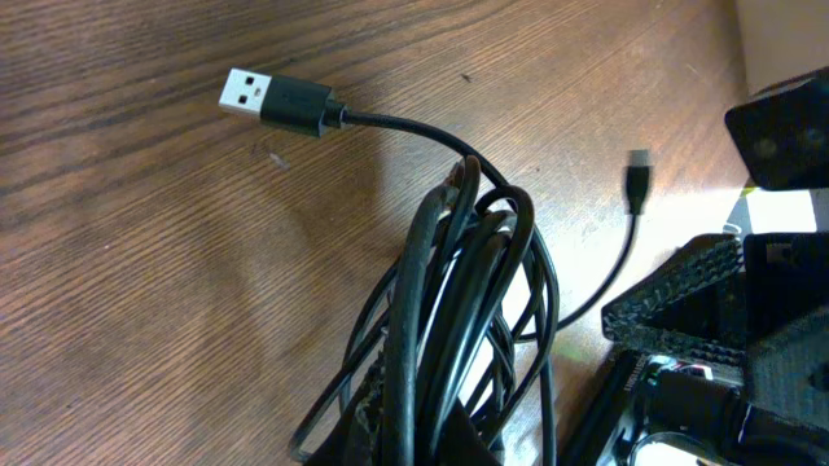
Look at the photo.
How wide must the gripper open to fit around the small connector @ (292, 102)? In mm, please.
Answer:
20 mm
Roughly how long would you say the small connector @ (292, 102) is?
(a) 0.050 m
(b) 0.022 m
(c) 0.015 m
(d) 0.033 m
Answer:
(a)
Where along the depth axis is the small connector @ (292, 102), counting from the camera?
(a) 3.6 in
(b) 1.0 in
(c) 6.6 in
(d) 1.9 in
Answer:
(c)
